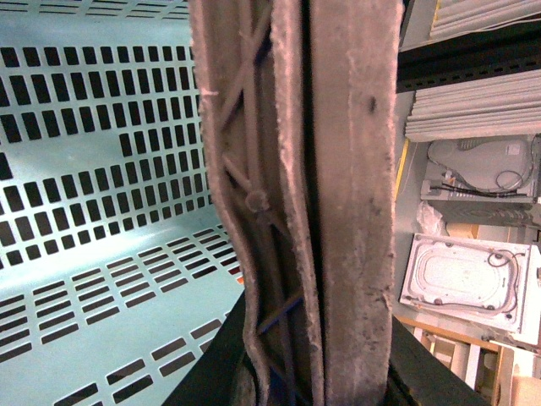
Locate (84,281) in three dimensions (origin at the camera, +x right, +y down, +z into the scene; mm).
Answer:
(-163, 65, 295)

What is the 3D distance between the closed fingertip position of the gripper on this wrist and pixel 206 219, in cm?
26.8

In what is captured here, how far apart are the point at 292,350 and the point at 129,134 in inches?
11.10

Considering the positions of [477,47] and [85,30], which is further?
[477,47]

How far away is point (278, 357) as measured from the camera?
0.07 m

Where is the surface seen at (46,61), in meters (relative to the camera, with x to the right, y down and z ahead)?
(-0.167, -0.109, 0.249)

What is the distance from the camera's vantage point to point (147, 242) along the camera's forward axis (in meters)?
0.34

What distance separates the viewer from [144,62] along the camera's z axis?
0.951 ft

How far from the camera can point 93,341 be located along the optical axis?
0.23 m

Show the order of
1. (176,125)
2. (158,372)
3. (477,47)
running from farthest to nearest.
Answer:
(477,47), (176,125), (158,372)

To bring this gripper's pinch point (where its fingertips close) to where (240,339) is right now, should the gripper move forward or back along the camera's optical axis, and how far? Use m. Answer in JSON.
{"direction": "back", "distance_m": 0.027}

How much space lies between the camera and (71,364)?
8.65 inches

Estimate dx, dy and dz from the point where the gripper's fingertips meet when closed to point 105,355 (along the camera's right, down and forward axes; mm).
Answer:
(-119, 78, 122)

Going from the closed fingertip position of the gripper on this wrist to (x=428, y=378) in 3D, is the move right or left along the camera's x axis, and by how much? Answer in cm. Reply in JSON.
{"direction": "right", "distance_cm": 2.1}

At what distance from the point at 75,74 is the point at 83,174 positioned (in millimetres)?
81

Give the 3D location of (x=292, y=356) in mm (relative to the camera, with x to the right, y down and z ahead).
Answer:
(5, 30, 68)

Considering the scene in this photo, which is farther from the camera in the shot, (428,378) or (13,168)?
(13,168)

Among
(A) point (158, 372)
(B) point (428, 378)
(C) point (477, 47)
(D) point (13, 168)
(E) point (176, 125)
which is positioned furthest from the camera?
(C) point (477, 47)

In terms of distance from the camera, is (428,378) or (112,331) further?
(112,331)

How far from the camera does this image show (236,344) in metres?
0.07

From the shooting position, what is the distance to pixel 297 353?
0.07m

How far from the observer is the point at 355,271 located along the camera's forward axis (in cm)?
6.8

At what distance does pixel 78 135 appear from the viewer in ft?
0.90

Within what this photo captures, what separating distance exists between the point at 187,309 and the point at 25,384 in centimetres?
10.7

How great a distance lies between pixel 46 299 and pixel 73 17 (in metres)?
0.22

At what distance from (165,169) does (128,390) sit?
19.7 cm

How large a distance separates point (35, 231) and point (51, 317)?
7.4 cm
